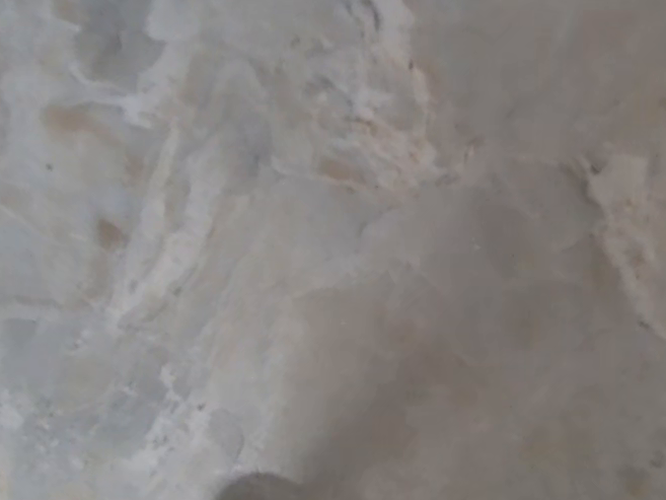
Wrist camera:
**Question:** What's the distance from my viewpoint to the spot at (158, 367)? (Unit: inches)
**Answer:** ~4.8 inches

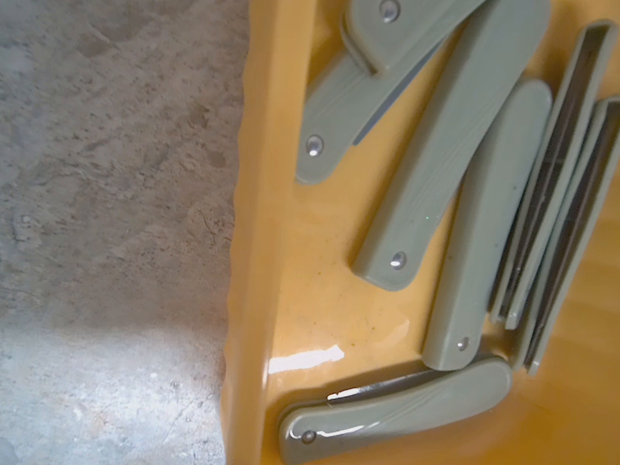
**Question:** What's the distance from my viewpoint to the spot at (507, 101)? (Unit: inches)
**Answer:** ~5.7 inches

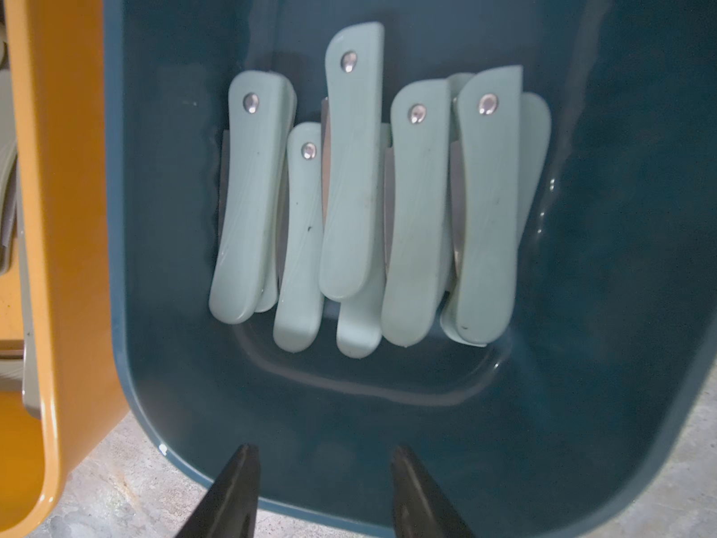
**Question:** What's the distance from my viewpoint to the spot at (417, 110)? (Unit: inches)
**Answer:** ~4.8 inches

